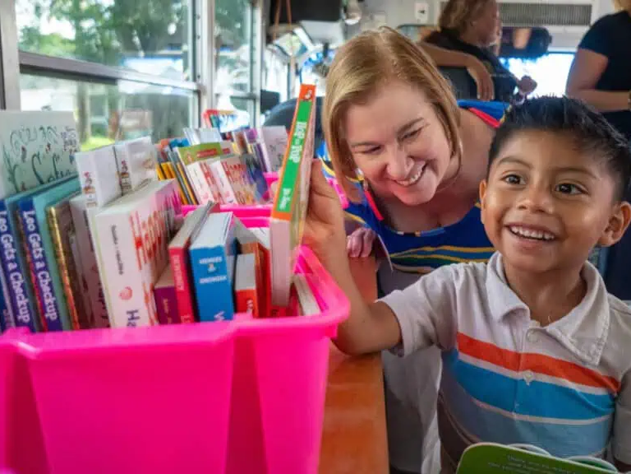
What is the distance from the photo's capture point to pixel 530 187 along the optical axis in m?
0.77

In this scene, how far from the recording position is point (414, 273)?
1.20 meters

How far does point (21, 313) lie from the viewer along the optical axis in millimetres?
515

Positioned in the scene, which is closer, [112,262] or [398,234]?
[112,262]

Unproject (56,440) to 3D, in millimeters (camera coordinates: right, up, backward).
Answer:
(-211, -166, -489)

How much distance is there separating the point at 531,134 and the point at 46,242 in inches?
24.6

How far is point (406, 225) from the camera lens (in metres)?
1.28

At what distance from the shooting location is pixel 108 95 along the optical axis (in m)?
1.85

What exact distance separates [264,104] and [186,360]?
327 cm

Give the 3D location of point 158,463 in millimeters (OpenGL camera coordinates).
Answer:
(-131, -191, -498)

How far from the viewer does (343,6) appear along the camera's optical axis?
4300 millimetres

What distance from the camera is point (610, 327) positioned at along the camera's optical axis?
0.79 metres

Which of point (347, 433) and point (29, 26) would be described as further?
point (29, 26)

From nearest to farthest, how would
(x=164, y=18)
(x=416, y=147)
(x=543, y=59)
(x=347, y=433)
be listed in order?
1. (x=347, y=433)
2. (x=416, y=147)
3. (x=164, y=18)
4. (x=543, y=59)

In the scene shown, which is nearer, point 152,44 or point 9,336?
point 9,336

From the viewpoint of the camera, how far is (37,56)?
1.29 metres

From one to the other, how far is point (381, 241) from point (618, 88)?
1.35 meters

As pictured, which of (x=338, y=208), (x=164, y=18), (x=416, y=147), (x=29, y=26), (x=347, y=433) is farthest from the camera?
(x=164, y=18)

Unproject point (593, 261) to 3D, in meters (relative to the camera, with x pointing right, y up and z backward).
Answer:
(0.92, -0.08, -1.88)

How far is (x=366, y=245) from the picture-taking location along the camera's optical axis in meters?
1.14

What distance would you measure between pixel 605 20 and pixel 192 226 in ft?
6.21

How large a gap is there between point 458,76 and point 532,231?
1.78m

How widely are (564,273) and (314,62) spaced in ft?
15.5
